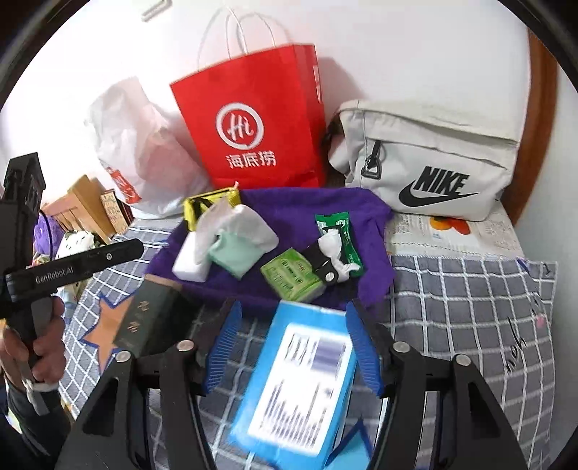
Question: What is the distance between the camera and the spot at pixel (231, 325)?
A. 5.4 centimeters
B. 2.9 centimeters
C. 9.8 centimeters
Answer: C

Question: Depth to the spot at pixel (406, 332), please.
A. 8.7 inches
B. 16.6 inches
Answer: A

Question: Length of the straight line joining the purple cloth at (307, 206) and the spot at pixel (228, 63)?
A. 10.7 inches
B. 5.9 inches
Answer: A

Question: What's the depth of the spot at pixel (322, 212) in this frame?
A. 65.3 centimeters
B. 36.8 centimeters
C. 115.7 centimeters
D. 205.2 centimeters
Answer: B

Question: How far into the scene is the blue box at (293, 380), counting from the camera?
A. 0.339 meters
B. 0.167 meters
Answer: B

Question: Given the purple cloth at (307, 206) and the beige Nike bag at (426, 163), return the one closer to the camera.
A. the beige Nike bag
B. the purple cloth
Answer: A

